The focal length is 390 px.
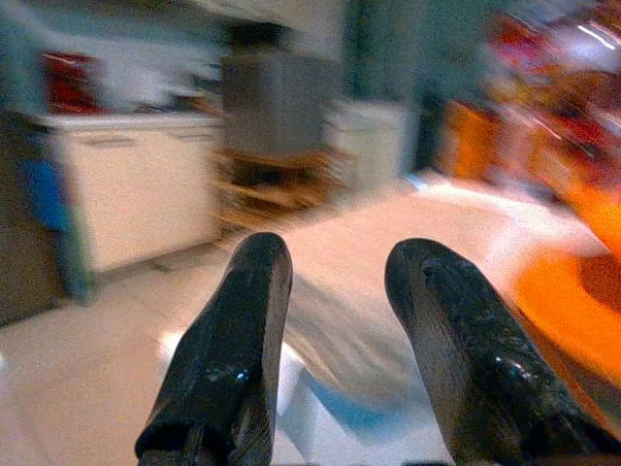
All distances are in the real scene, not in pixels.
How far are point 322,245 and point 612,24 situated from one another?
0.47 metres

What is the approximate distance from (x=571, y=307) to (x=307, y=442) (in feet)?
0.94

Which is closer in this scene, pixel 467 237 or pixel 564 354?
pixel 564 354

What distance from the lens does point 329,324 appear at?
307 millimetres

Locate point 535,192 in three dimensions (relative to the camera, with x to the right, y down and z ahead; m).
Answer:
(0.324, -0.051, 0.560)

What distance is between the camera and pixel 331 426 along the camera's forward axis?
1.222 ft

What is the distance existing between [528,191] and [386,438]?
416 mm

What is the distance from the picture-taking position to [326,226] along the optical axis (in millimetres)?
403

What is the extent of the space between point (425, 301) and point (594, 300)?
0.26 m

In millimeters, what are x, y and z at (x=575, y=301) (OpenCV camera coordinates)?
(177, 49, 260)

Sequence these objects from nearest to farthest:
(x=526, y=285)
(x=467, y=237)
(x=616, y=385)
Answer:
(x=616, y=385), (x=526, y=285), (x=467, y=237)

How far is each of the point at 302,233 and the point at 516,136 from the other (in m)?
0.38

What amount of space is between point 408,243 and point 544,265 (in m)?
0.27

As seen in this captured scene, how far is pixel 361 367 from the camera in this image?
29.3 cm

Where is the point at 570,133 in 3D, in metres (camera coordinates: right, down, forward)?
(0.342, -0.124, 0.512)

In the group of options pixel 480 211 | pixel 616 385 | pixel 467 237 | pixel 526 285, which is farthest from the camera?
pixel 480 211

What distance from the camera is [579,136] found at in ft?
1.63

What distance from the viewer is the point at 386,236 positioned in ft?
1.27

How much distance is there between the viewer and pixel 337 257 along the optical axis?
33.2 cm

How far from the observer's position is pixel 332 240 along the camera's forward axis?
1.210 feet

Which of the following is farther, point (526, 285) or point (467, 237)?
point (467, 237)

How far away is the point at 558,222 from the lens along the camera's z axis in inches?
18.80

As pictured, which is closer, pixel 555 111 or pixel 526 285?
pixel 526 285
